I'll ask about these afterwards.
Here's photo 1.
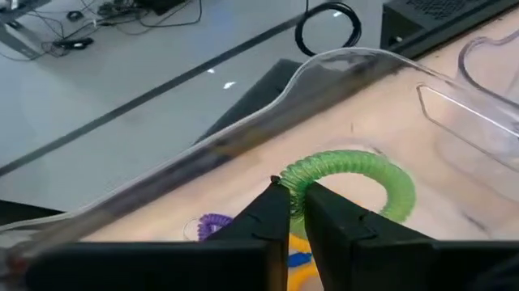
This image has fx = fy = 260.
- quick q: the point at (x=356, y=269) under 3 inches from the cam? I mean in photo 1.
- yes
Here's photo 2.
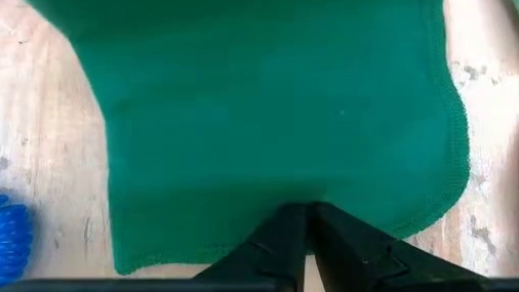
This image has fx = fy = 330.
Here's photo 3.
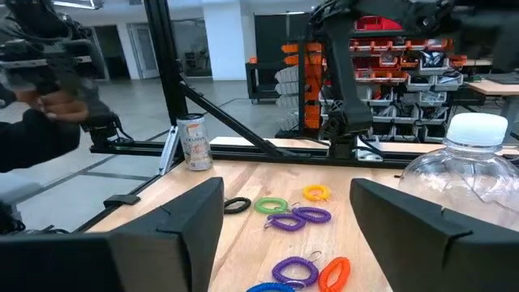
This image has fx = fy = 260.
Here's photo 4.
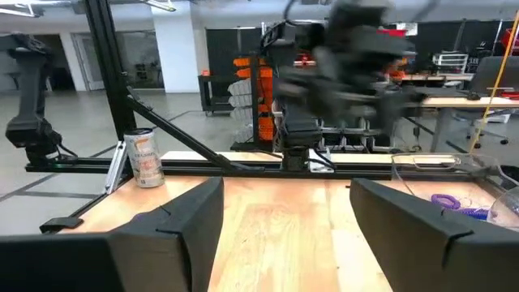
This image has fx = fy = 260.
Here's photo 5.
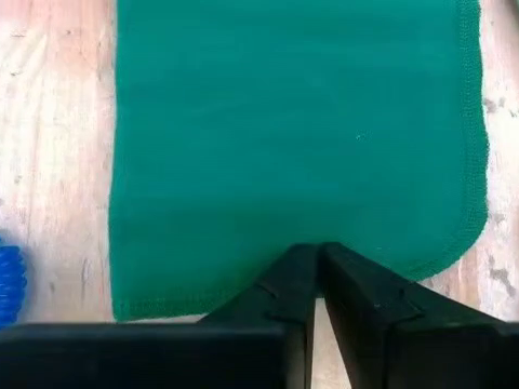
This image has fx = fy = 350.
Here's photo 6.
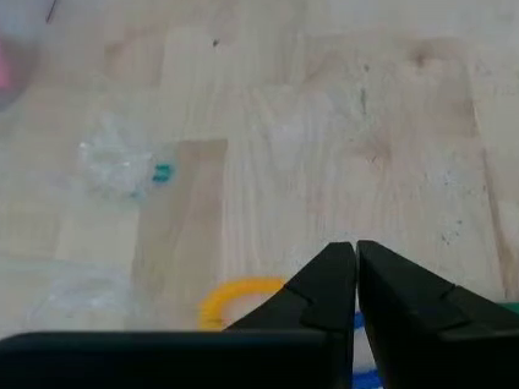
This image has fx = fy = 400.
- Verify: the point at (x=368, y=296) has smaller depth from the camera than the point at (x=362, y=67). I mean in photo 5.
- yes
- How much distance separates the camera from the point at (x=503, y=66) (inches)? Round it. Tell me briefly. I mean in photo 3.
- 13 inches.
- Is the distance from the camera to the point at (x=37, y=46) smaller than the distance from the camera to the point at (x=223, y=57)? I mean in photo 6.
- no
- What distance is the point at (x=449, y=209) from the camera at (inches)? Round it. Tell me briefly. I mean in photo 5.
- Roughly 5 inches.
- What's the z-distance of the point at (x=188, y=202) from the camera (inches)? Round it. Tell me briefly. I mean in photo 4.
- Roughly 3 inches.
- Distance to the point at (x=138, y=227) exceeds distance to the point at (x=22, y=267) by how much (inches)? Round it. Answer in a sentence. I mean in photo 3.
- The point at (x=138, y=227) is farther by 1 inch.
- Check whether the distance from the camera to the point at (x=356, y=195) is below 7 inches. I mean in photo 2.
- yes
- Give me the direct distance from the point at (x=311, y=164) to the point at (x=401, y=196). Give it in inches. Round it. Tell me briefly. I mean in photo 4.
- Roughly 26 inches in a straight line.
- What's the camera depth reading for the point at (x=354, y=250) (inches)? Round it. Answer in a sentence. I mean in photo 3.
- The depth is 16 inches.
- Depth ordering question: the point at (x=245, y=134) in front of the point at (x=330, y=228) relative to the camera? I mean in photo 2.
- no
